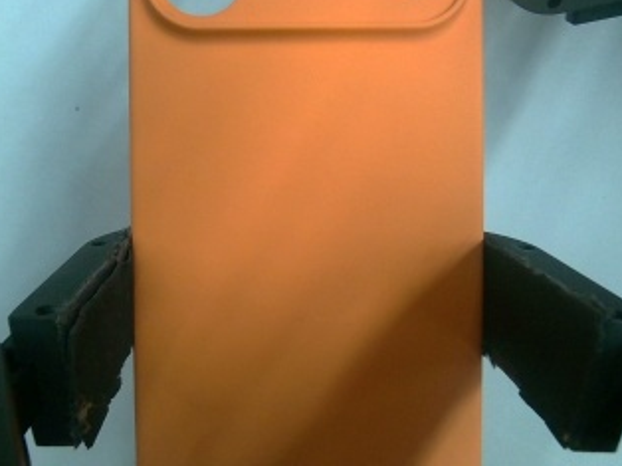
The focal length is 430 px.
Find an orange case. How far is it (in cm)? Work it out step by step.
Position in the image: (306, 123)
Endpoints: (133, 228), (480, 228)
Size in the image = 480 − 133 = 347 px
Real size ≈ 6.5 cm
Depth = focal length × real size / size in the image = 430 × 6.5 / 347 = 8.1 cm
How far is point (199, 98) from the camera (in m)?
0.079
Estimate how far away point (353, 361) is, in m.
0.081
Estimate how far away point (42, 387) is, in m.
0.061
